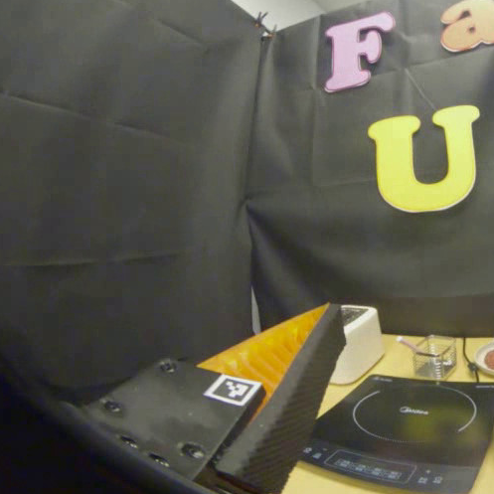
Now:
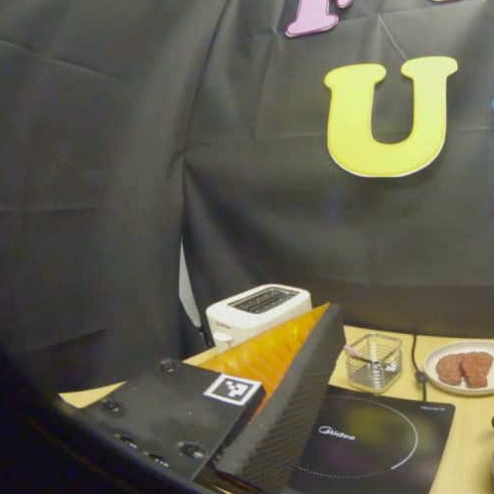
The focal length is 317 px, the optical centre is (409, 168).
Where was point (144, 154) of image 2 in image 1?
[213, 203]
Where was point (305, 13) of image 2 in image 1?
[340, 69]
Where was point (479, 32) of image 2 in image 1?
[493, 76]
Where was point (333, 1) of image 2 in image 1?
[363, 57]
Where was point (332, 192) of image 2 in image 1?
[383, 225]
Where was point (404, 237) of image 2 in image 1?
[449, 257]
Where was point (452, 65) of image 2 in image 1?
[475, 112]
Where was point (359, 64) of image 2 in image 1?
[396, 116]
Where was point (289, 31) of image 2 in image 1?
[328, 87]
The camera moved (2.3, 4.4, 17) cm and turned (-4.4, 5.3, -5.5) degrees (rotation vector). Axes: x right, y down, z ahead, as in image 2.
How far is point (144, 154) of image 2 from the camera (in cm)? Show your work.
In image 1: (213, 203)
Lens distortion: too large to triangulate
Depth ≈ 69.1 cm
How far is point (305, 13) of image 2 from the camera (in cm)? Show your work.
In image 1: (340, 69)
Lens distortion: too large to triangulate
Depth ≈ 93.0 cm
